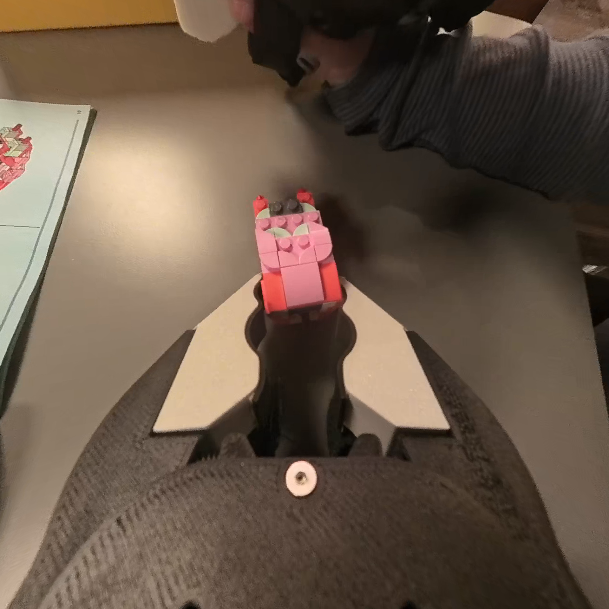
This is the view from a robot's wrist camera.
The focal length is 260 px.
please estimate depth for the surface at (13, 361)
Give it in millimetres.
128 mm
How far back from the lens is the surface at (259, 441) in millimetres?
129 mm
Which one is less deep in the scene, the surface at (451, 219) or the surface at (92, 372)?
the surface at (92, 372)
